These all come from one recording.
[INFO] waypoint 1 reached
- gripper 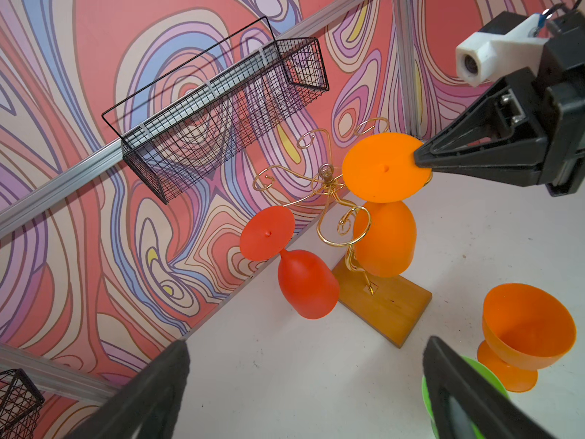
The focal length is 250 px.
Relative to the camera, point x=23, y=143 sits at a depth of 0.432 metres.
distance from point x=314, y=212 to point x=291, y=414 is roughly 0.514 metres
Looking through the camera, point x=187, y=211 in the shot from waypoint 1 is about 0.615 metres away.
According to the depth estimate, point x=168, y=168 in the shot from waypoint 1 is 0.557 metres from the camera.
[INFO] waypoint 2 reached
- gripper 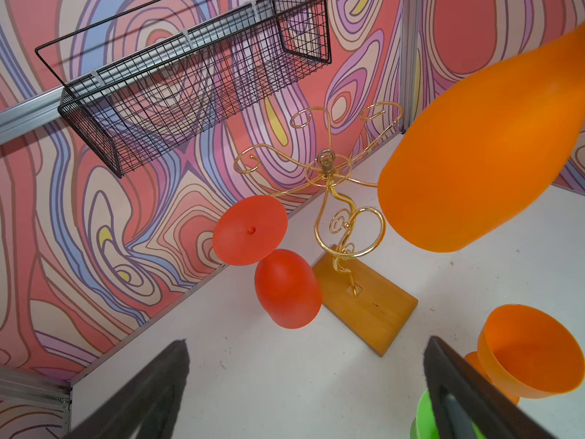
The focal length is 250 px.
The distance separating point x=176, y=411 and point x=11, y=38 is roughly 0.518 metres.
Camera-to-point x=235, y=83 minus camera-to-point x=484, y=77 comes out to 0.413 metres.
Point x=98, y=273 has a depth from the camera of 0.541 metres.
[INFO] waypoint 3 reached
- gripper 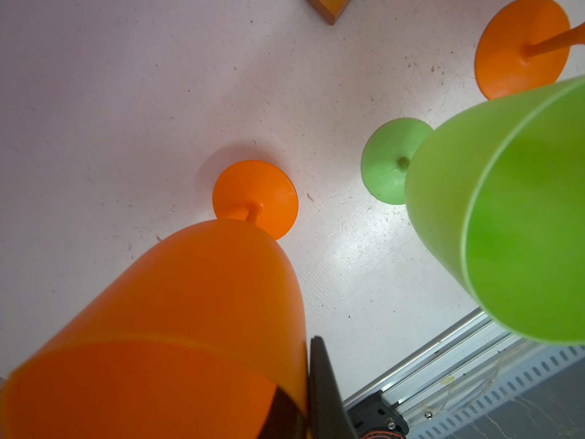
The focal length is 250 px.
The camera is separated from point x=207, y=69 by 0.214 metres.
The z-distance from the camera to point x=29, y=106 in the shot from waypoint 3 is 0.233 metres.
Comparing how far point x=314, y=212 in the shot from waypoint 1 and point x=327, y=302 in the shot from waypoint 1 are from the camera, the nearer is point x=327, y=302 in the shot from waypoint 1.
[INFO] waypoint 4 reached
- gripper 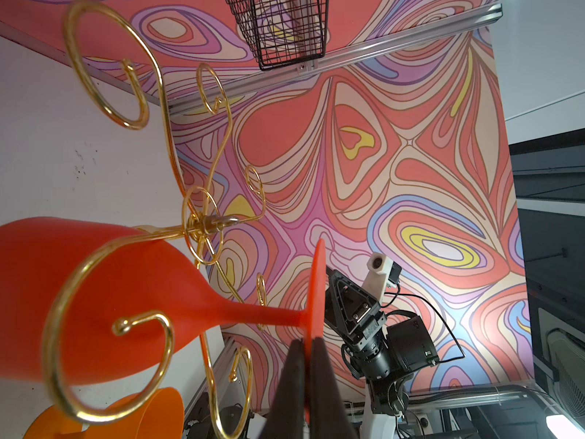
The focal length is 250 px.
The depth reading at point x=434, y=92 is 0.677 metres.
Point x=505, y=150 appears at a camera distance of 0.662 metres.
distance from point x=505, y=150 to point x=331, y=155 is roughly 0.484 metres
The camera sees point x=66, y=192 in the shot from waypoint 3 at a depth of 0.256 metres.
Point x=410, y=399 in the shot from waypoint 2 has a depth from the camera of 0.388 metres.
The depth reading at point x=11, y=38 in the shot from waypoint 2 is 0.344 metres.
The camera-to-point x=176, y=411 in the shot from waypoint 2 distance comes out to 0.090 metres.
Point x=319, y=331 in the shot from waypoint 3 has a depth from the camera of 0.289 metres.
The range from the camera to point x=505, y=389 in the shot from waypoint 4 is 0.740 metres.
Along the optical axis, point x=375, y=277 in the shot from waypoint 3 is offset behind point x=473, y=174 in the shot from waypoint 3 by 0.191 metres.
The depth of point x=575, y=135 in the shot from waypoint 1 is 0.136 metres.
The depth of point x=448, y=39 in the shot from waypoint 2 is 0.618 metres.
